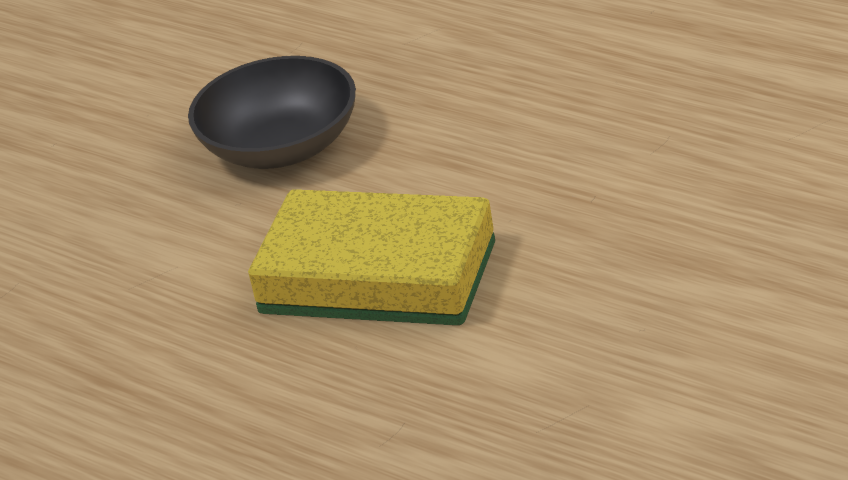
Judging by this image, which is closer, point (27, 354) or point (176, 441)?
point (176, 441)

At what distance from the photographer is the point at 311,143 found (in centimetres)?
110.5

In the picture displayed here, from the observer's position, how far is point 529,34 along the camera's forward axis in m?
1.20

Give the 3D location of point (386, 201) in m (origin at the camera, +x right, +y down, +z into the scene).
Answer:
(-0.018, -0.019, 1.048)

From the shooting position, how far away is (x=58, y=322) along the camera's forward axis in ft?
3.46

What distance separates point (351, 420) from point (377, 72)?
29.0 centimetres

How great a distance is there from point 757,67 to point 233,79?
284mm

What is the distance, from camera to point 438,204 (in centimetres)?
104.0

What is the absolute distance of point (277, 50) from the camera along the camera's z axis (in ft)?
4.03

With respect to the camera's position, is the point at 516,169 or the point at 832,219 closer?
the point at 832,219

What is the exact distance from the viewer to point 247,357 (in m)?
1.01

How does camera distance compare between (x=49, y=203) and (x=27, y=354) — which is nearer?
(x=27, y=354)

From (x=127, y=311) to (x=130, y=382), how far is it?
55 mm

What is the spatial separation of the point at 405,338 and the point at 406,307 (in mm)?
15

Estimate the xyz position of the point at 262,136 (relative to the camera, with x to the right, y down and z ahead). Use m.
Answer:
(-0.087, -0.056, 1.152)

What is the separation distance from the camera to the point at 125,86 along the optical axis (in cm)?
122.1

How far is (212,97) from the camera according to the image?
3.800 ft
